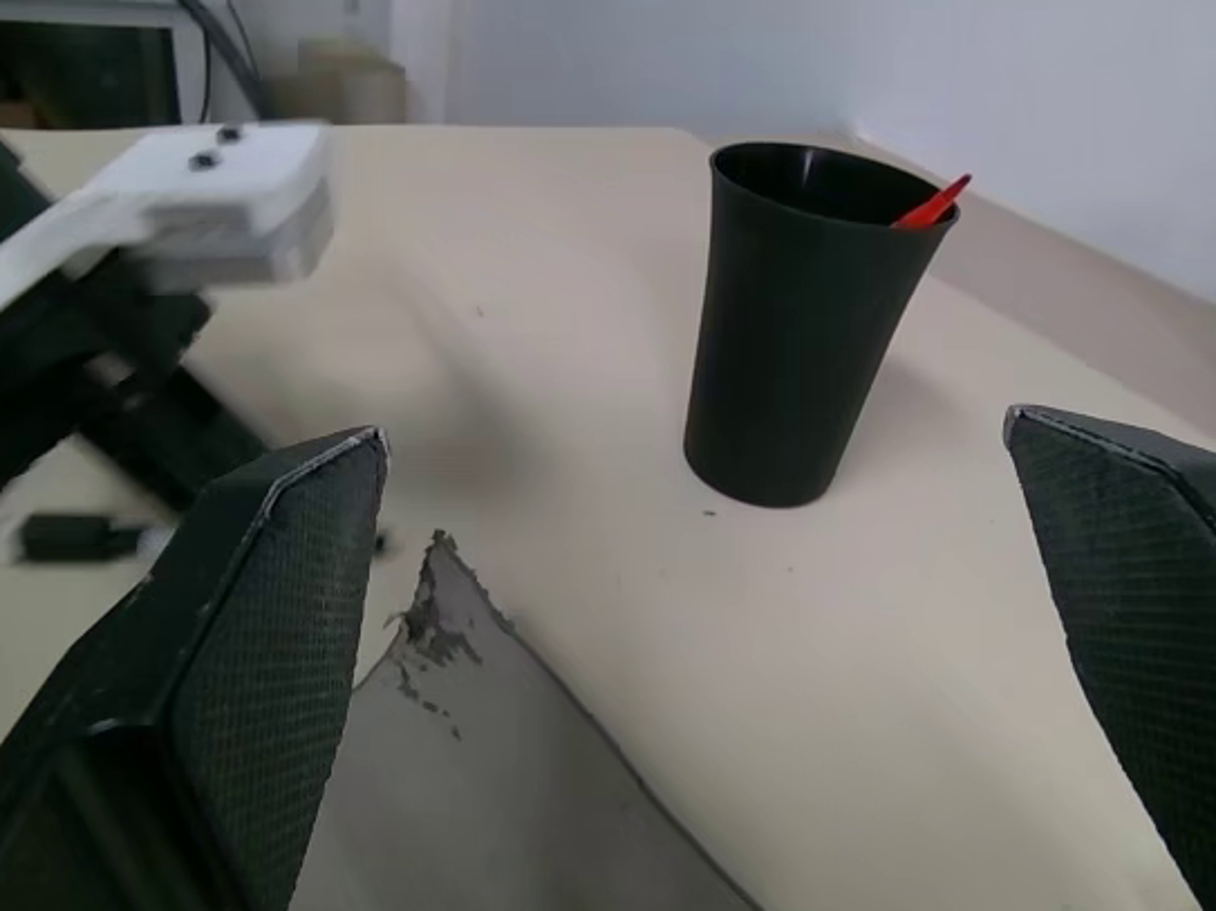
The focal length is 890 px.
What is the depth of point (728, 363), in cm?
30.1
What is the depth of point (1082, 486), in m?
0.085
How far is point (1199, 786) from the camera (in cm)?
6.9
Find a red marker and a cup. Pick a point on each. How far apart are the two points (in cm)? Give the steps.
Red marker: at (925, 213), depth ~ 26.8 cm
Cup: at (811, 278), depth ~ 26.7 cm
Difference across the image ~ 4.0 cm
Depth difference = 26.8 - 26.7 = 0.1 cm
Distance = sqrt(difference across the image**2 + depth difference**2) = sqrt(4.0**2 + 0.1**2) = 4.0 cm
